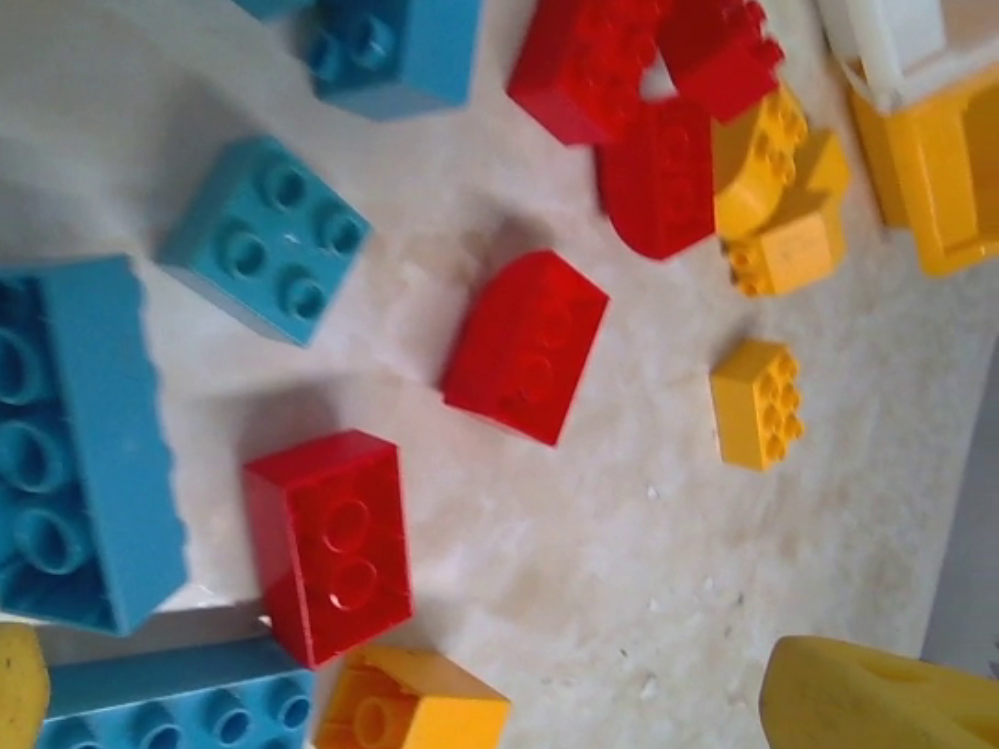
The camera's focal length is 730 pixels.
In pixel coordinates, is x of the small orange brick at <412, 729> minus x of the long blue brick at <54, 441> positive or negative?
positive
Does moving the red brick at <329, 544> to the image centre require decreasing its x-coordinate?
no
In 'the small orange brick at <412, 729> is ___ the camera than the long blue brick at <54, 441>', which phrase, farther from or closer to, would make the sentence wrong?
closer to
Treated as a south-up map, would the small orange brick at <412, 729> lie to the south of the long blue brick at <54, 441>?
no
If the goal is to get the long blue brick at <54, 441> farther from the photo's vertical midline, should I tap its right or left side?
right
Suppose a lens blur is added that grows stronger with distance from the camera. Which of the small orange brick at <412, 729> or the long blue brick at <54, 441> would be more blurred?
the small orange brick
